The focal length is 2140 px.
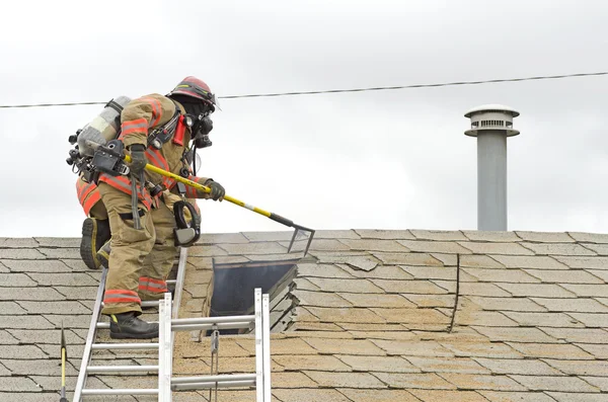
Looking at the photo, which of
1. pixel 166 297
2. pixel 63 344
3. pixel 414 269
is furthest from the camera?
pixel 414 269

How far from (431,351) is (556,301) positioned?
5.77ft

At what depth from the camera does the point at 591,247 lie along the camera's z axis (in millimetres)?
15734

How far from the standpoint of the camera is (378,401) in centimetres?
1147

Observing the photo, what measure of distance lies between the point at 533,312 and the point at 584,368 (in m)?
1.55

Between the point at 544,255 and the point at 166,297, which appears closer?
the point at 166,297

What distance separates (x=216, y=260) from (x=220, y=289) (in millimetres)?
301

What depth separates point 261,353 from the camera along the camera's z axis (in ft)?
34.3

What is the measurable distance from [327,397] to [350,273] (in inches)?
135

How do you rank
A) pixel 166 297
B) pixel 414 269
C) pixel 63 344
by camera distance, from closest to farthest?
pixel 166 297 < pixel 63 344 < pixel 414 269

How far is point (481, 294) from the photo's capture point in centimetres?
1439

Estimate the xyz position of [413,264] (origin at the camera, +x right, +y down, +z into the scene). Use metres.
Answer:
(0.78, 0.45, 15.13)

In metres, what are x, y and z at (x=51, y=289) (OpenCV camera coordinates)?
(-1.69, 0.59, 14.33)

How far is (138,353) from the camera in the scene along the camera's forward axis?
12742 millimetres

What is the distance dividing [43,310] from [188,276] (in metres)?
1.46

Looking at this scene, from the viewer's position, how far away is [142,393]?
11602 millimetres

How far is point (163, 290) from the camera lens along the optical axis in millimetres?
14133

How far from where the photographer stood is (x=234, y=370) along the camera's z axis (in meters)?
12.1

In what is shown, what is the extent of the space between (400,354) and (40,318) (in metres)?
2.41

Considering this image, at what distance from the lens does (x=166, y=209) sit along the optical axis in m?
14.5

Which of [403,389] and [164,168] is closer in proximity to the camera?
[403,389]

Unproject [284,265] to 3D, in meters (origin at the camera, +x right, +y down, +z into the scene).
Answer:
(-0.14, 0.47, 15.46)
